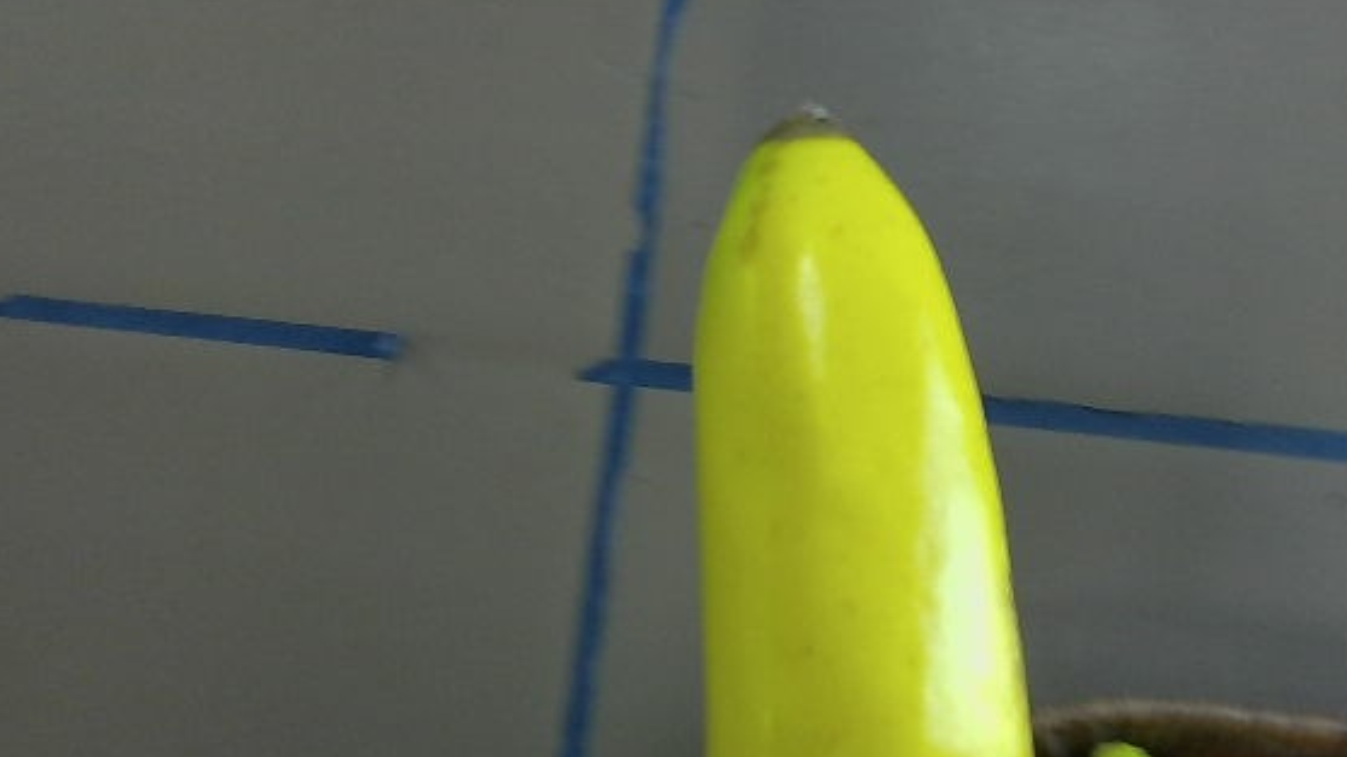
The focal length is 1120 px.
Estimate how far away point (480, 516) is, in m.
0.405
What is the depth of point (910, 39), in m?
0.414
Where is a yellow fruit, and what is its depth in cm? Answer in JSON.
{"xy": [869, 743], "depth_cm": 11.9}
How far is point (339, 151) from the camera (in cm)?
43.9
